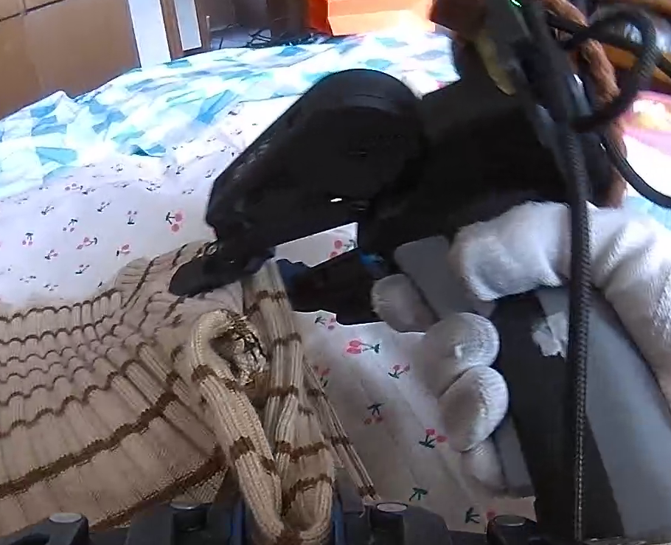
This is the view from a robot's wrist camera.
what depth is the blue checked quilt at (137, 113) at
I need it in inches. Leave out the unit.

30.0

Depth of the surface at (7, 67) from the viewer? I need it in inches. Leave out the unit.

69.7

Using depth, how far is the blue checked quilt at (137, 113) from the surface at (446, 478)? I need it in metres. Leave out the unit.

0.718

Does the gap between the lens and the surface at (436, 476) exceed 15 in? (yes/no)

No

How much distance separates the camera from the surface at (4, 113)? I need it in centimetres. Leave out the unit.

183.3

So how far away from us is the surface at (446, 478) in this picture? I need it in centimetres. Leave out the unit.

22.5

